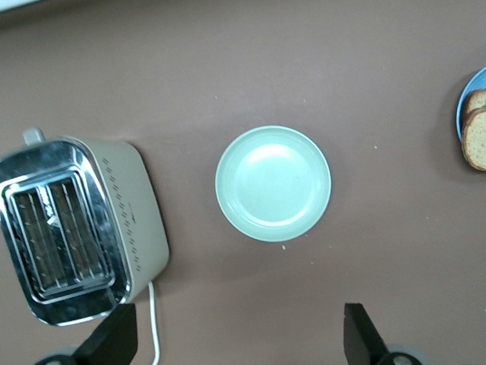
narrower than 9cm, the green plate at pixel (272, 180)? (yes/no)
=> no
Can you tell how far the toaster at pixel (74, 201) is from the camera, in cm? Leave out the unit.
=> 49.0
Looking at this photo, what's the depth of the green plate at pixel (272, 180), in cm? Leave out the unit.
=> 62.2
